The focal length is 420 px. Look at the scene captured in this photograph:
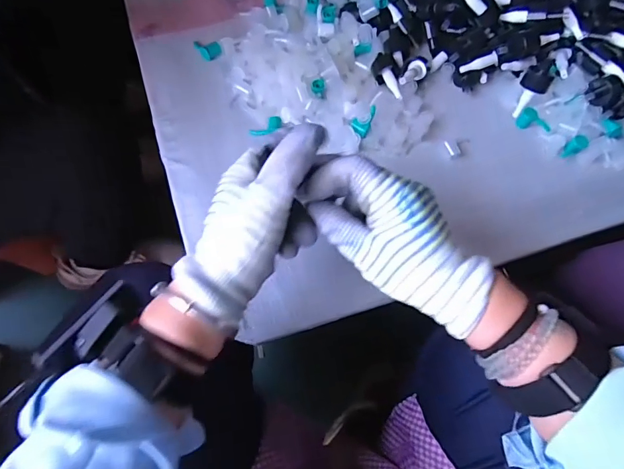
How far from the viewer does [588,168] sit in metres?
0.488

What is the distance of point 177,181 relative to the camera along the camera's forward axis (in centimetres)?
44.1

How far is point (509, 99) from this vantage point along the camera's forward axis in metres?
0.515

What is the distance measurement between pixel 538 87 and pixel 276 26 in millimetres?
306

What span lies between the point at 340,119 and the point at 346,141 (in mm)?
29

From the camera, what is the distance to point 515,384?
10.85 inches

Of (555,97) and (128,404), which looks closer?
(128,404)

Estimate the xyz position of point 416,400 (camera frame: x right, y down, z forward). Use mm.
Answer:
(114, 181, 470)

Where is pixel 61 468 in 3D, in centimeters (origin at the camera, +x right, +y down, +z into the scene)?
(-13.0, 12.1, 21.9)

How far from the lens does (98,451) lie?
23.1 cm

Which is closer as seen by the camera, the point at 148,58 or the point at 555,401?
the point at 555,401

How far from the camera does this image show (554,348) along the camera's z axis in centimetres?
26.3

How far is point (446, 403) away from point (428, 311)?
180 millimetres

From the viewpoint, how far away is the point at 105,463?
9.11 inches

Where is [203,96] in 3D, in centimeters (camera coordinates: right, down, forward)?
(-12.6, -15.9, 48.0)

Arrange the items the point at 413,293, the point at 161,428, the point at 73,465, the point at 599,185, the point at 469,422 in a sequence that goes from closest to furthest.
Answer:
the point at 73,465, the point at 161,428, the point at 413,293, the point at 469,422, the point at 599,185

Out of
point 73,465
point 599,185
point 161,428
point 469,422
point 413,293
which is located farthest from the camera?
point 599,185

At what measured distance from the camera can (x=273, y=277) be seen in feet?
1.348

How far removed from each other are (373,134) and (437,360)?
251 mm

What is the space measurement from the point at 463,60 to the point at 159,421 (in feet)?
1.607

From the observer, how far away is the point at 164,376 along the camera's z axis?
0.828 feet

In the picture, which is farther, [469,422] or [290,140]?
[469,422]

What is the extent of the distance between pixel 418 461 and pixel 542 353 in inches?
9.07
